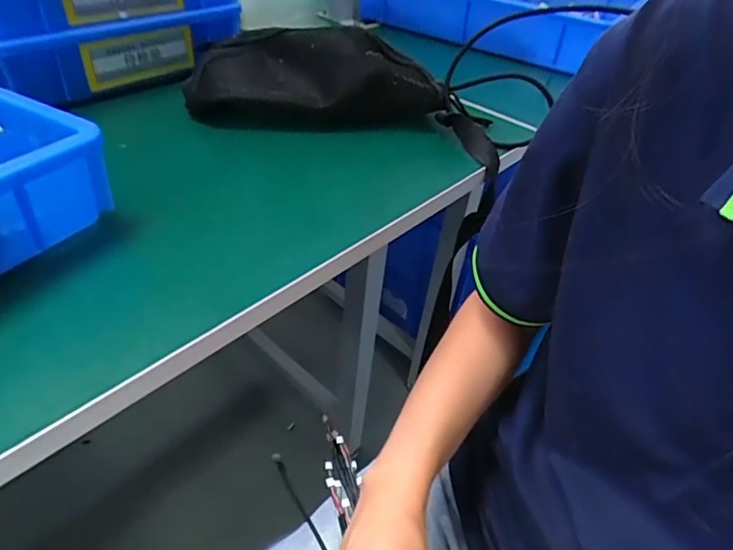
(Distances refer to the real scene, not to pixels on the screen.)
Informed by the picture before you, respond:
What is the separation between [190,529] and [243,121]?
2.799ft

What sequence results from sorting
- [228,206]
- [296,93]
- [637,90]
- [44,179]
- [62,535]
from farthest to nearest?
1. [62,535]
2. [228,206]
3. [296,93]
4. [44,179]
5. [637,90]

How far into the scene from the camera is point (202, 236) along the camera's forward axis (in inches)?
27.39

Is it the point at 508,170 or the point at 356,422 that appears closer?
the point at 508,170

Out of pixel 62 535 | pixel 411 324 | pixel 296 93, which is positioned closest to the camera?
pixel 296 93

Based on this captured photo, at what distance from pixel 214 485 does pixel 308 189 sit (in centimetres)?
74.9

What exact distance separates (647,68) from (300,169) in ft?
1.431

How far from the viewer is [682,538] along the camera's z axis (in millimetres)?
274

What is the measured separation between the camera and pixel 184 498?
1.047 m

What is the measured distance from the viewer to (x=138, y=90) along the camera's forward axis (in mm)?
596

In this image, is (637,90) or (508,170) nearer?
(637,90)

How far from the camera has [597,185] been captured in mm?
258

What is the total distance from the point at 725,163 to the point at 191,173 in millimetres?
539

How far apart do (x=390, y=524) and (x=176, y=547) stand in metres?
0.894

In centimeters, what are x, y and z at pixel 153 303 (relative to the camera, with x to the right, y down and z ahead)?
(-30.6, 4.1, 72.3)

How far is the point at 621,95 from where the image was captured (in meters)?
0.241

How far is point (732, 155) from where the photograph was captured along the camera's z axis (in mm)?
209

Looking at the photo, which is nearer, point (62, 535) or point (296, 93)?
point (296, 93)

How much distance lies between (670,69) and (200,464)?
110.4 centimetres

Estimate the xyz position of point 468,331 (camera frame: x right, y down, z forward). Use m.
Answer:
(0.082, 0.045, 0.404)

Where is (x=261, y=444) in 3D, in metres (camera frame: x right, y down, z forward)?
(-0.237, 0.382, 1.135)

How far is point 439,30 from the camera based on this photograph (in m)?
0.791

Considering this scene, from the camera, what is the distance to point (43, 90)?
53.5 centimetres
